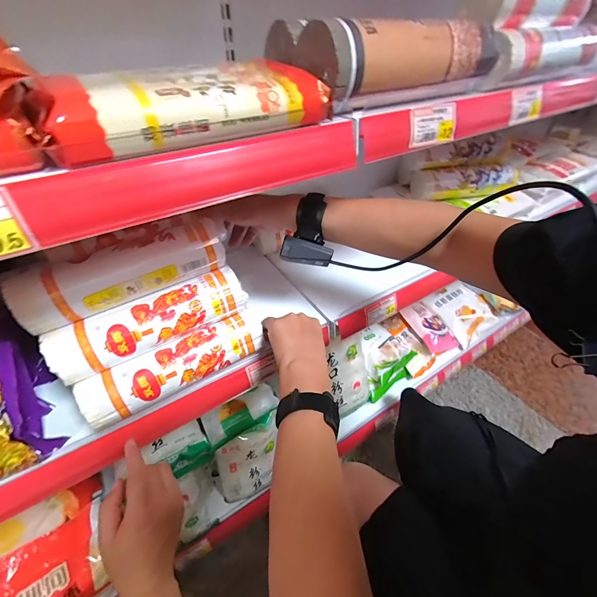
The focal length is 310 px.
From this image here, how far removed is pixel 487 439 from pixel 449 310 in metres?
0.497

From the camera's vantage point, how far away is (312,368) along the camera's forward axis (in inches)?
13.60

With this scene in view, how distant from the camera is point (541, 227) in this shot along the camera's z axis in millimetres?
261

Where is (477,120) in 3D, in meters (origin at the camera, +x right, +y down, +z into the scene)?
(0.225, -0.223, 0.389)

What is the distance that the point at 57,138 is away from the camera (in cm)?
19.2

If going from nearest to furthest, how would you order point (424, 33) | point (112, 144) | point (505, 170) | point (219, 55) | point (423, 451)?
1. point (112, 144)
2. point (424, 33)
3. point (219, 55)
4. point (423, 451)
5. point (505, 170)

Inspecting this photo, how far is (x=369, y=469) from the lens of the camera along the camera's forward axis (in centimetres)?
49.1

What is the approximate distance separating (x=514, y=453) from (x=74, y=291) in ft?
2.155

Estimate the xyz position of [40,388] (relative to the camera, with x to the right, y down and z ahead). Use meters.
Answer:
(-0.344, 0.121, 0.414)

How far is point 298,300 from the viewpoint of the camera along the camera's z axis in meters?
0.548

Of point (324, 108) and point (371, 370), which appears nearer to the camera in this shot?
point (324, 108)

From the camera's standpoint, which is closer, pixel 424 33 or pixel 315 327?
pixel 424 33

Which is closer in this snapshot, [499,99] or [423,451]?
[499,99]

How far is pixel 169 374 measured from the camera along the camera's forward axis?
376mm

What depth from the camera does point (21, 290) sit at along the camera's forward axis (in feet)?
1.032

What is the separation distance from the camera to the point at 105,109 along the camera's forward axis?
0.200 metres

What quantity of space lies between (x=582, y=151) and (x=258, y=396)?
113.4cm

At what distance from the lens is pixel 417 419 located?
0.602m

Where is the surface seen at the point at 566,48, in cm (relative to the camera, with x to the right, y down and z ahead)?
(38.0, -35.4, 44.0)

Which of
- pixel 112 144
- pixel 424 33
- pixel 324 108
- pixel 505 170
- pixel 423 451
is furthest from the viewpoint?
pixel 505 170

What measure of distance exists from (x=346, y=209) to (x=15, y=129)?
30.8 cm

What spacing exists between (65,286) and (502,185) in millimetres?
830

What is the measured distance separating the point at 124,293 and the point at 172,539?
0.926 feet
